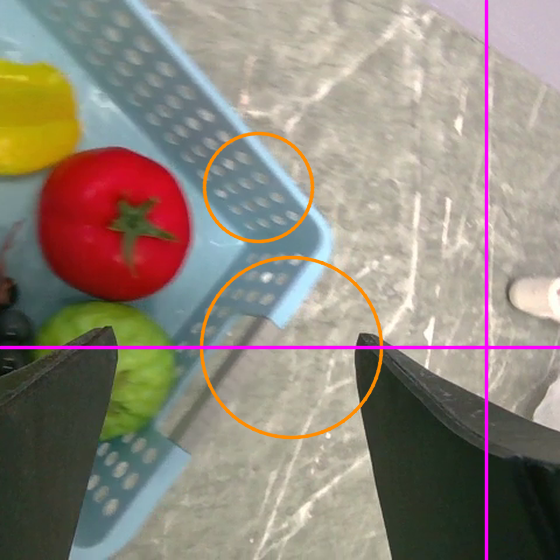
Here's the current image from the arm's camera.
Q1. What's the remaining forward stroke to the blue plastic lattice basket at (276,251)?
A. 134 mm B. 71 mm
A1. A

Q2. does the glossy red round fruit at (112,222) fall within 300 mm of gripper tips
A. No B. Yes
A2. B

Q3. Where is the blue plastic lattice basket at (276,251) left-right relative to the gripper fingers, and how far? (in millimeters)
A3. 18 mm to the right.

